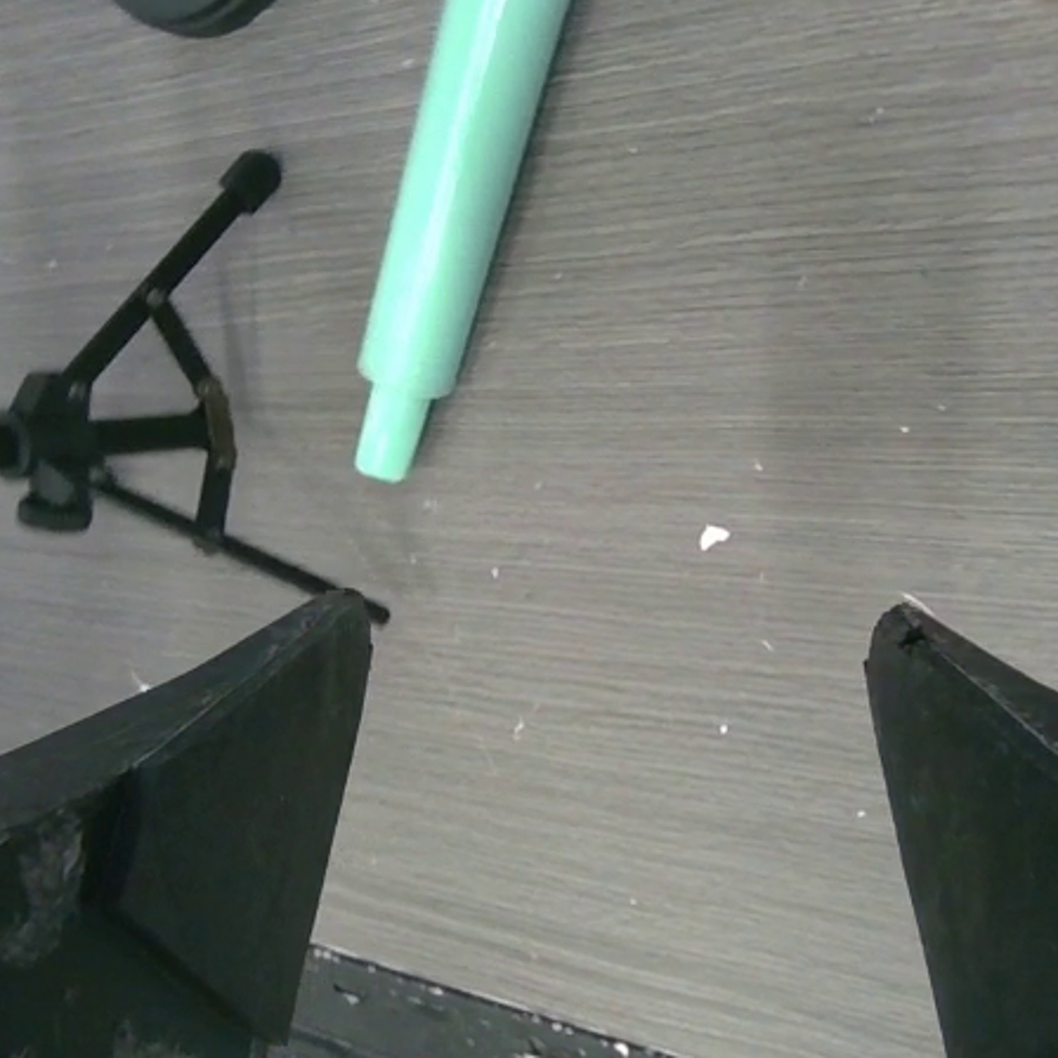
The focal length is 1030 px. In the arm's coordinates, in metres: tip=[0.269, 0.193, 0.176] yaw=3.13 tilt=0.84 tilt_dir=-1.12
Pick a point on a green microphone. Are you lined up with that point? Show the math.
Green microphone: pixel (468, 100)
Going straight down, the gripper lands at: (873, 492)
Error right in the picture ~ -0.110 m
Error up in the picture ~ 0.111 m
Picture right, in the arm's axes = (cos(yaw), sin(yaw)) = (cos(3.13), sin(3.13)) = (-1.000, 0.012)
Picture up, in the arm's axes = (-sin(yaw), cos(yaw)) = (-0.012, -1.000)
Move = error right * picture right + error up * picture up = -0.110 * (-1.000, 0.012) + 0.111 * (-0.012, -1.000) = (0.109, -0.112) m
New position = tip + move = (0.269, 0.193) + (0.109, -0.112) = (0.378, 0.081) m
Length of the move = sqrt(0.109**2 + (-0.112)**2) = 0.156 m
Lined up (within 0.02 m)? 0.156 >= 0.02, so no
